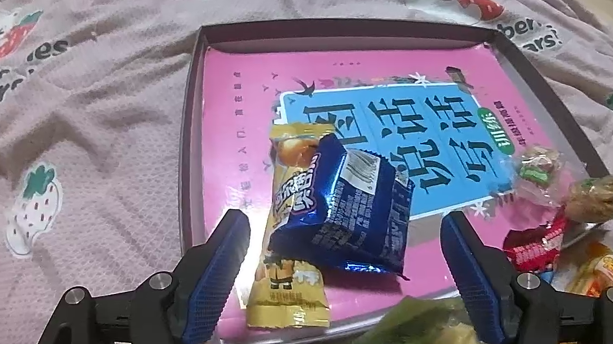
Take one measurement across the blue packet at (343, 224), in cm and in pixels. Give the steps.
True size: about 6.2 cm
Edges: (334, 268), (359, 150)
Size in the image = sqrt((359 - 334)^2 + (268 - 150)^2) = 121 px
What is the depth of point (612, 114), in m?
0.304
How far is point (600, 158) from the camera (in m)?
0.218
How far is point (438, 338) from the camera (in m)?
0.127
